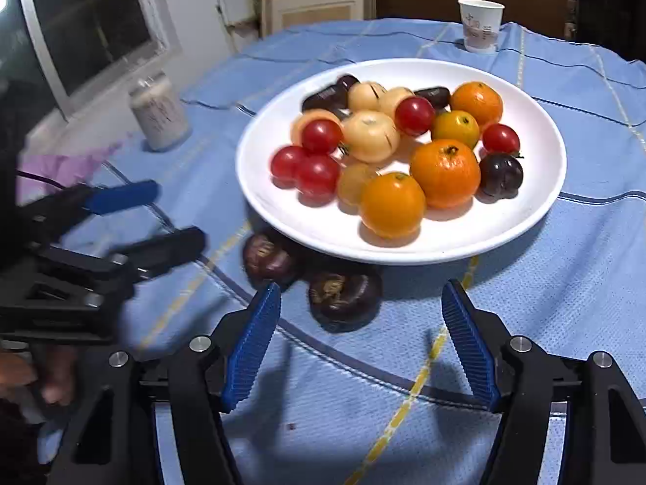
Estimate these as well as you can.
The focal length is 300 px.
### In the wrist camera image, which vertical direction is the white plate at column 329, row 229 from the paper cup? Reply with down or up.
down

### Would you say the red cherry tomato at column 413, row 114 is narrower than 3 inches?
Yes.

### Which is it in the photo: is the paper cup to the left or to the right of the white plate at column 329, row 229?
right

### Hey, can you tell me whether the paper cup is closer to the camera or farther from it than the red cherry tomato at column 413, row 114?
farther

